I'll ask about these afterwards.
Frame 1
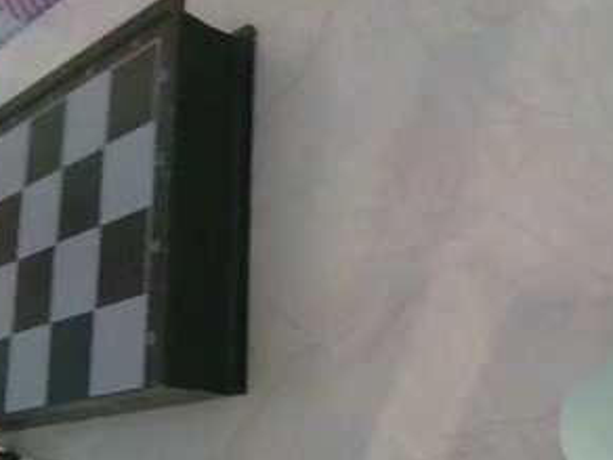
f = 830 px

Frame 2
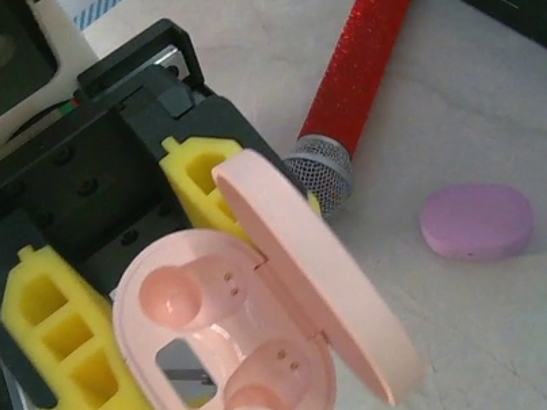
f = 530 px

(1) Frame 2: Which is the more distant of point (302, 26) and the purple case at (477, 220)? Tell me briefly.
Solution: Point (302, 26) is further away.
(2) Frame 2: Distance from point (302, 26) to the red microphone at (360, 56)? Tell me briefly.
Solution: About 109 millimeters.
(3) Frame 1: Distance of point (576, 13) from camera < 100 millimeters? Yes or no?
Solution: No
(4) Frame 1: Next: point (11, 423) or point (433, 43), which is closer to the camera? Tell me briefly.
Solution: The closer one is point (433, 43).
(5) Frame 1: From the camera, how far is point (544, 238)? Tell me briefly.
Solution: The camera is 269 millimeters from point (544, 238).
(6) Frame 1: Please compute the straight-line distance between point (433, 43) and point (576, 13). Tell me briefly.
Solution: Around 64 millimeters.
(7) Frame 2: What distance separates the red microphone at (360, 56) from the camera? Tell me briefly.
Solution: 380 millimeters, roughly.
